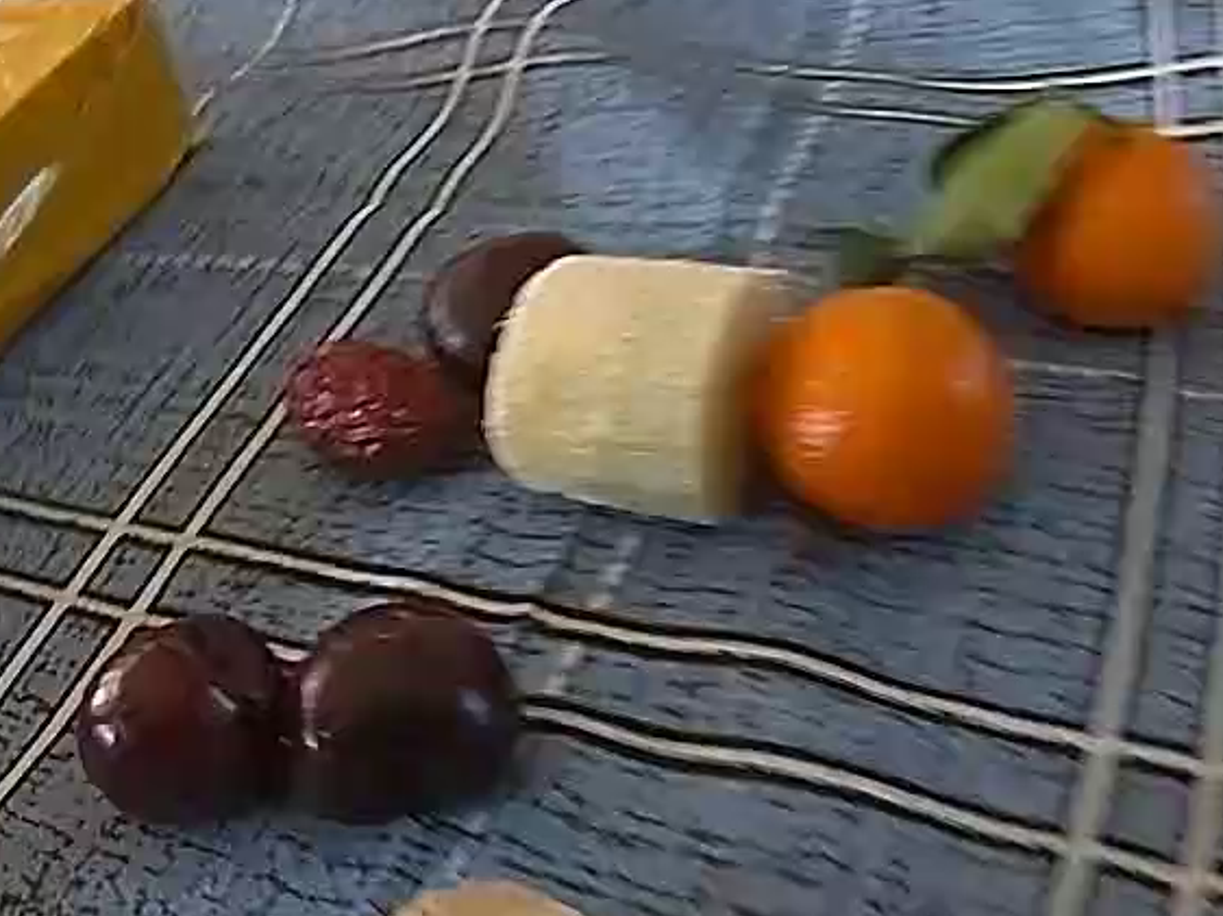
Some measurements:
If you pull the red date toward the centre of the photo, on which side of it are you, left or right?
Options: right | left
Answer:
right
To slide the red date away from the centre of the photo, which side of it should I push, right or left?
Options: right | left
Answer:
right
